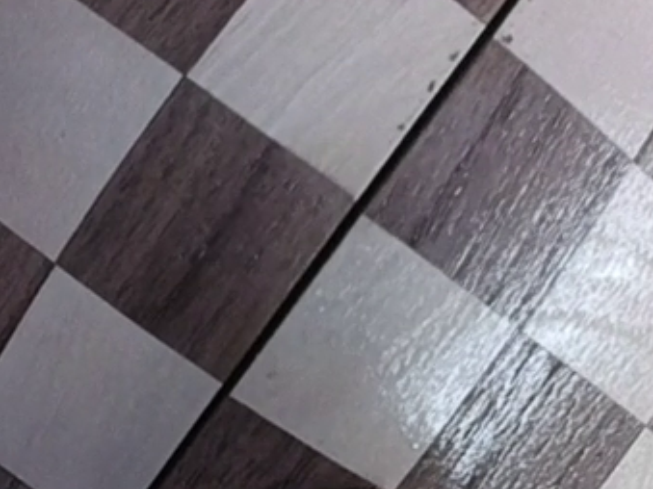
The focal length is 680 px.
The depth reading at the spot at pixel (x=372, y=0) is 8.8 cm.
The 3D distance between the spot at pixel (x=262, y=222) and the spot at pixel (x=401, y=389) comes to 3.0 cm.
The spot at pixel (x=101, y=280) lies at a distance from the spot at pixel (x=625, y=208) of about 7.6 cm.
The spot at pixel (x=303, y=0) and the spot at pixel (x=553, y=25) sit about 3.6 cm from each other.
